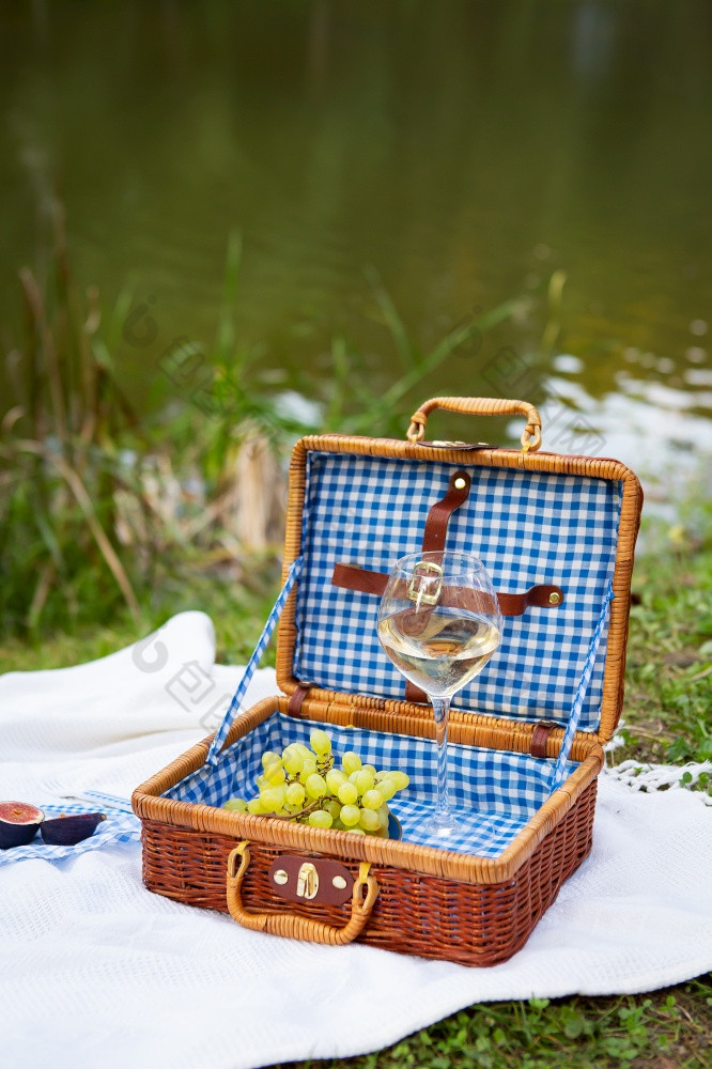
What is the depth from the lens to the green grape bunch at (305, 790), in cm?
190.8
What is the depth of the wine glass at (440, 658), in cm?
193.4
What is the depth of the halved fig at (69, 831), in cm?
199.7
